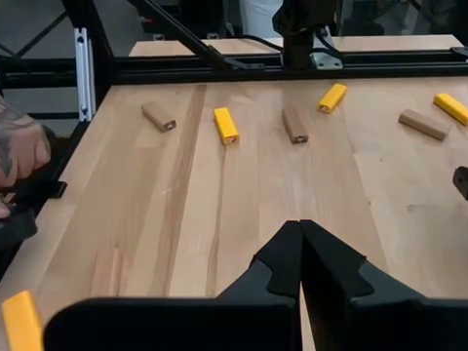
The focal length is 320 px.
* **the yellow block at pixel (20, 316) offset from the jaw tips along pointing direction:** 132 mm.
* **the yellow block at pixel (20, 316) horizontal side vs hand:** Left.
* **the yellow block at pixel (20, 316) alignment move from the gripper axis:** Left: 245 mm; down: 169 mm.
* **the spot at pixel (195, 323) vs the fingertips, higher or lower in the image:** Lower.
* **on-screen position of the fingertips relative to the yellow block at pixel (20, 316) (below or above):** Above.
